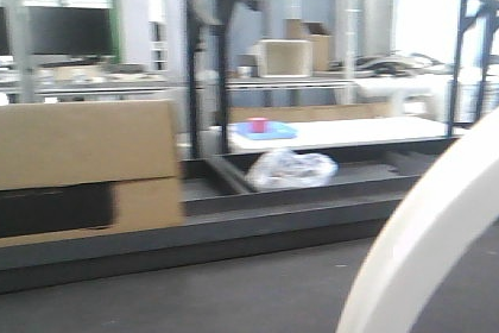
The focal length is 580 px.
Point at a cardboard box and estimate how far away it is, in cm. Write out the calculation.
Position in the image: (71, 170)
Edge pixels: (70, 102), (75, 237)
Span in the image = √((75 - 70)² + (237 - 102)²) = 135 px
Physical span ≈ 20.2 cm
Distance from the camera = focal length · physical span / span in the image = 580 · 20.2 / 135 = 86.8 cm
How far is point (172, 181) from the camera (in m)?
0.944
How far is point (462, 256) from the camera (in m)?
1.075
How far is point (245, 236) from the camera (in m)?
0.998
